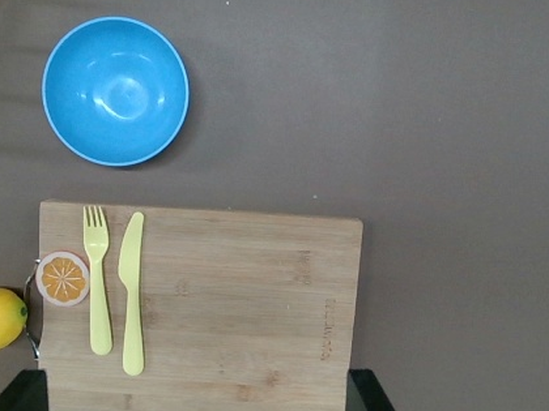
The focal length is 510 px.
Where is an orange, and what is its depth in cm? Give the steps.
Pixel: (62, 275)
Endpoints: (35, 278), (88, 278)
Size in pixels = 88 - 35 = 53 px
Real size ~ 5.5 cm
Distance from the camera = focal length * real size / size in pixels = 510 * 5.5 / 53 = 52.9 cm
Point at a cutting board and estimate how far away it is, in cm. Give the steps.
Pixel: (250, 291)
Endpoints: (44, 308), (352, 328)
Size in pixels = sqrt((352 - 44)**2 + (328 - 308)**2) = 309 px
Real size ~ 32.4 cm
Distance from the camera = focal length * real size / size in pixels = 510 * 32.4 / 309 = 53.5 cm
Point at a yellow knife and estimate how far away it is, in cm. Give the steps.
Pixel: (131, 243)
Endpoints: (130, 219), (130, 375)
Size in pixels = 375 - 219 = 156 px
Real size ~ 16.7 cm
Distance from the camera = focal length * real size / size in pixels = 510 * 16.7 / 156 = 54.6 cm
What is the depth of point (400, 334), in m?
0.543
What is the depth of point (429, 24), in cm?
50.5
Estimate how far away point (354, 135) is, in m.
0.519
